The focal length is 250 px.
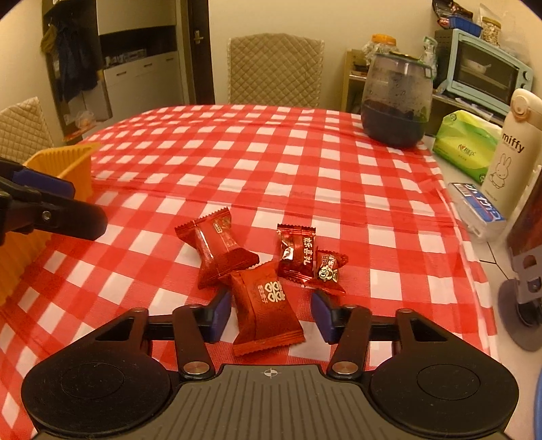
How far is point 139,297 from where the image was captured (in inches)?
7.19

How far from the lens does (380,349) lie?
147 mm

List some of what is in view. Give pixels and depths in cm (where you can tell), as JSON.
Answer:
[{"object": "dark glass jar", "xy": [394, 105]}, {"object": "longer candy", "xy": [220, 248], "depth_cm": 18.5}, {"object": "white miffy bottle", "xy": [511, 152]}, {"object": "red checked tablecloth", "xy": [271, 162], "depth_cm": 33.1}, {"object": "dark red candy", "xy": [296, 252], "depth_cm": 20.0}, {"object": "green tissue pack", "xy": [466, 145], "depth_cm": 32.6}]

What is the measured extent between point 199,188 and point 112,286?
15.2 cm

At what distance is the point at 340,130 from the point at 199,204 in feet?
0.993

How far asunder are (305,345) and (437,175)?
0.310 metres

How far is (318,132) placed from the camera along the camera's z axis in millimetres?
408

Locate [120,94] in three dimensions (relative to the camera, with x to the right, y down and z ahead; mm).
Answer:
(-1440, -1346, 1852)

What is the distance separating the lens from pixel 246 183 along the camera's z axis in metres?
0.293

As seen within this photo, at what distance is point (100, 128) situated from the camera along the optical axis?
1.777 meters

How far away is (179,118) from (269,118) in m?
0.211

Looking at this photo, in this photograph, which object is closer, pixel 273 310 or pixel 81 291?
pixel 273 310

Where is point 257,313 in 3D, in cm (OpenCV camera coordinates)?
(-0.8, 5.0, 15.3)

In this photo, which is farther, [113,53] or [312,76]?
[113,53]

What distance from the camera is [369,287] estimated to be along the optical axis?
0.617 feet

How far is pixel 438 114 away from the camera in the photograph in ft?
2.827

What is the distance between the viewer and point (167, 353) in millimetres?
149

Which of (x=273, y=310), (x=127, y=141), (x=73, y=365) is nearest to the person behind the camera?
(x=73, y=365)
